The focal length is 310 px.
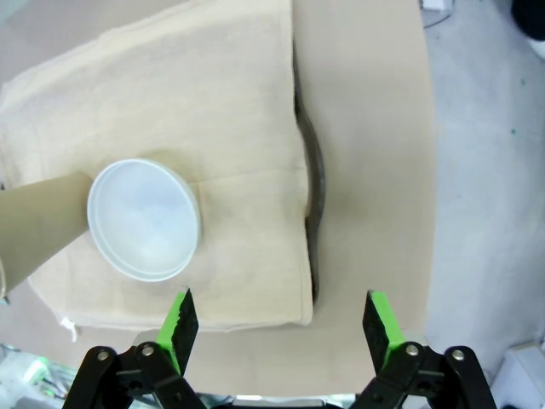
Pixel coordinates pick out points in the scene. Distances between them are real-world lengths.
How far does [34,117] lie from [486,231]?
1.57 meters

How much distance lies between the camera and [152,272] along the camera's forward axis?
277 mm

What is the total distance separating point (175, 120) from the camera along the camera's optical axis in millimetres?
278

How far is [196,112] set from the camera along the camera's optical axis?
0.27 m

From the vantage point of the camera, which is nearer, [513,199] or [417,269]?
[417,269]

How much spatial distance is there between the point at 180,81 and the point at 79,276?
276 mm

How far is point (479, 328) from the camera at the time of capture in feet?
4.37

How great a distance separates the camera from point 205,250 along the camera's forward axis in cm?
31.0

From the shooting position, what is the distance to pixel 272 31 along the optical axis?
0.24 m

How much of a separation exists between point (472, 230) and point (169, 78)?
1.37 meters

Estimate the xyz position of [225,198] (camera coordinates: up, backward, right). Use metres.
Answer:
(0.011, -0.293, -0.047)

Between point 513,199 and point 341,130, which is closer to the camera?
point 341,130

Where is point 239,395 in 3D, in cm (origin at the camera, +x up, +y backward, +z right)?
(-26.0, -38.0, -4.8)

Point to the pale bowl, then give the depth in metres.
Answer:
(146,218), 0.297 metres

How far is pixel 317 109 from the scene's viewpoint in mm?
266

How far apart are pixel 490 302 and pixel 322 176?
5.179 ft

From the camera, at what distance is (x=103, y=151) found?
0.966 feet

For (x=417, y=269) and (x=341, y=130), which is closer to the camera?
(x=341, y=130)
